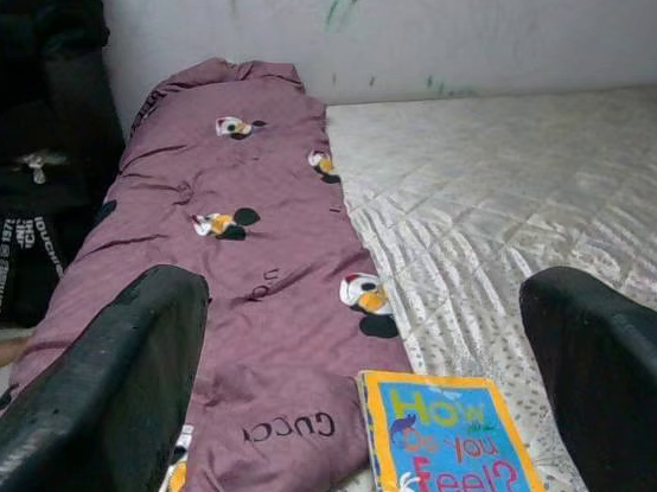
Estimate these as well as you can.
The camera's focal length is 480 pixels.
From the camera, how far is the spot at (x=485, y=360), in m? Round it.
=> 0.58
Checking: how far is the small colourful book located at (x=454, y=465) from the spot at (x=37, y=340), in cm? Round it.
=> 52
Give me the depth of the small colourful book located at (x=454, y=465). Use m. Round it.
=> 0.45
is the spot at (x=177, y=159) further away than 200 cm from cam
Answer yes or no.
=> No
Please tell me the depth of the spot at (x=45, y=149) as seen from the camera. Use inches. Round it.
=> 43
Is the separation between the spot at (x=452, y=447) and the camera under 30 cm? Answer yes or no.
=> No
